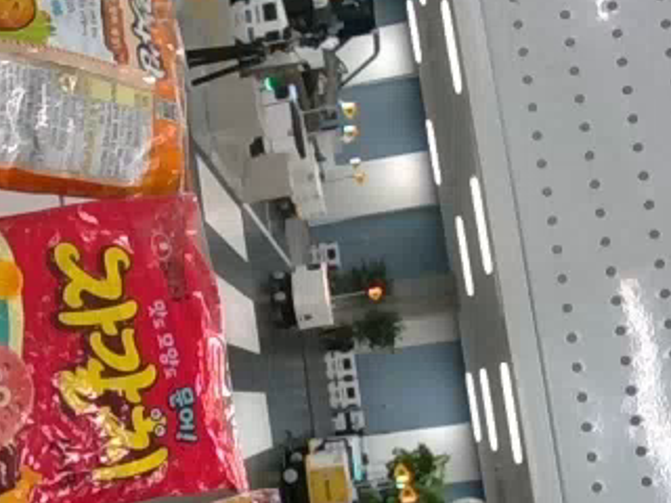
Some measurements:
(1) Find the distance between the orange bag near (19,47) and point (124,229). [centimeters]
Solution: 11.0
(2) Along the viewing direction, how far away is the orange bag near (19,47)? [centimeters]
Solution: 42.2
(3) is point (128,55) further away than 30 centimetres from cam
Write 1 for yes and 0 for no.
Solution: 1
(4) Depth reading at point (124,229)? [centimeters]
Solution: 45.7
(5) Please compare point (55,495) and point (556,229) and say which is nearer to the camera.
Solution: point (55,495)
